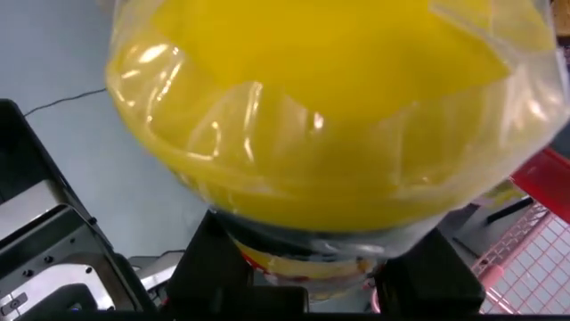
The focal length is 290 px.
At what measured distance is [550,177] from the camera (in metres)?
0.221
